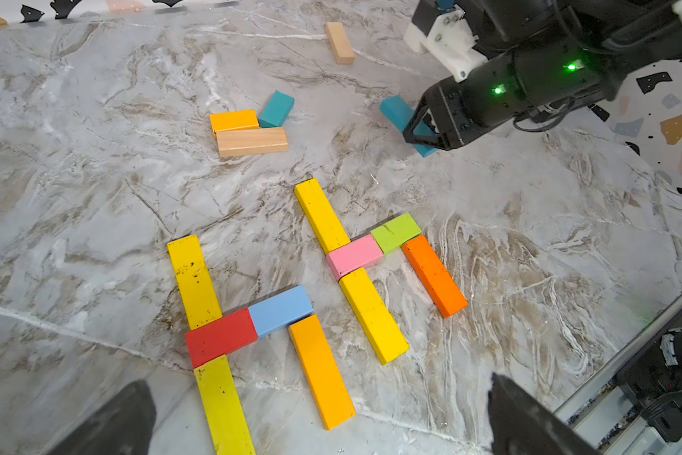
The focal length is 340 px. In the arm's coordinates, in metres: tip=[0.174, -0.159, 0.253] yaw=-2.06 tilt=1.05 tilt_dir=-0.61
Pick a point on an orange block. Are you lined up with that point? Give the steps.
Orange block: at (451, 301)
Where the gripper would land if lowered straight down: (264, 423)
Gap right in the image ≈ 0.194 m
Gap up in the image ≈ 0.107 m
Image right, in the arm's axes = (cos(yaw), sin(yaw)) = (cos(-2.06), sin(-2.06)) = (-0.470, -0.883)
Image up, in the arm's axes = (-sin(yaw), cos(yaw)) = (0.883, -0.470)
Move = gap right · image right + gap up · image up = 0.194 · (-0.470, -0.883) + 0.107 · (0.883, -0.470) = (0.003, -0.222) m
Target = tip + move = (0.174, -0.159) + (0.003, -0.222) = (0.177, -0.381) m
Distance to move = √(0.003² + (-0.222)²) = 0.222 m
Lined up (within 0.02 m)? 0.222 ≥ 0.02, so no
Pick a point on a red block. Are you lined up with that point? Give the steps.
Red block: at (226, 335)
Where the gripper would land if lowered straight down: (264, 423)
Gap right in the image ≈ -0.041 m
Gap up in the image ≈ 0.065 m
Image right, in the arm's axes = (cos(yaw), sin(yaw)) = (cos(-2.06), sin(-2.06)) = (-0.470, -0.883)
Image up, in the arm's axes = (-sin(yaw), cos(yaw)) = (0.883, -0.470)
Move = gap right · image right + gap up · image up = -0.041 · (-0.470, -0.883) + 0.065 · (0.883, -0.470) = (0.077, 0.006) m
Target = tip + move = (0.174, -0.159) + (0.077, 0.006) = (0.251, -0.153) m
Distance to move = √(0.077² + 0.006²) = 0.077 m
Lined up (within 0.02 m)? 0.077 ≥ 0.02, so no
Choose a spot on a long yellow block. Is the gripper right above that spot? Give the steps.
Long yellow block: at (387, 339)
Where the gripper would land if lowered straight down: (264, 423)
Gap right in the image ≈ 0.115 m
Gap up in the image ≈ 0.067 m
Image right, in the arm's axes = (cos(yaw), sin(yaw)) = (cos(-2.06), sin(-2.06)) = (-0.470, -0.883)
Image up, in the arm's axes = (-sin(yaw), cos(yaw)) = (0.883, -0.470)
Move = gap right · image right + gap up · image up = 0.115 · (-0.470, -0.883) + 0.067 · (0.883, -0.470) = (0.005, -0.133) m
Target = tip + move = (0.174, -0.159) + (0.005, -0.133) = (0.179, -0.292) m
Distance to move = √(0.005² + (-0.133)²) = 0.133 m
Lined up (within 0.02 m)? 0.133 ≥ 0.02, so no
